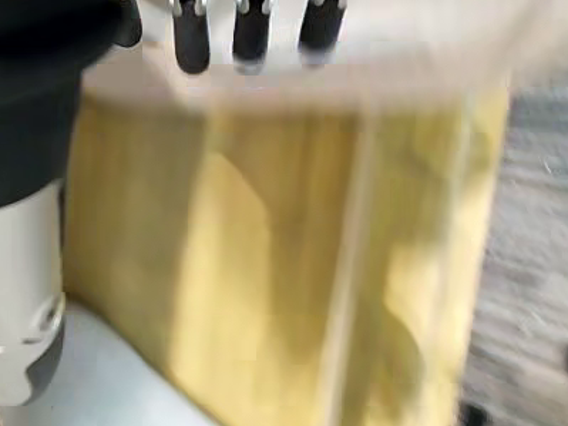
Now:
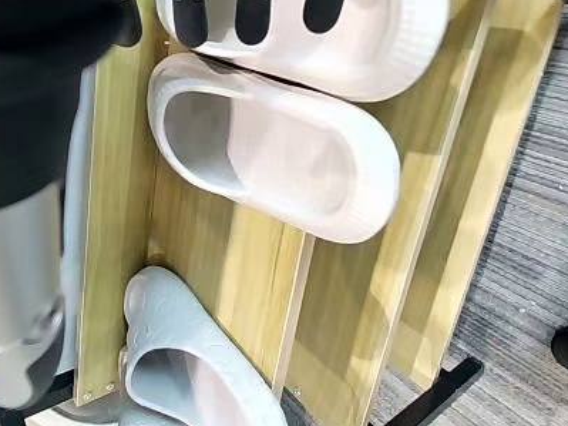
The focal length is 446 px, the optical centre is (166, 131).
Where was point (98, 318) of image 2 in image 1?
out of view
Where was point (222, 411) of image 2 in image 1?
out of view
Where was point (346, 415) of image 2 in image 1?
out of view
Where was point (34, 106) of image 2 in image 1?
on the gripper
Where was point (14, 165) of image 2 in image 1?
on the gripper
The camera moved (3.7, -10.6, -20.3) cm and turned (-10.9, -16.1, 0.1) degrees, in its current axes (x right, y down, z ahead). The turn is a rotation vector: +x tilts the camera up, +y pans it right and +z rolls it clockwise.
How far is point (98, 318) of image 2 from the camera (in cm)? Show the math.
Match in image 1: out of view, so can't triangulate
Depth ≈ 46.8 cm
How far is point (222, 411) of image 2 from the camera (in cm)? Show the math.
Match in image 1: out of view, so can't triangulate
Depth ≈ 37.5 cm
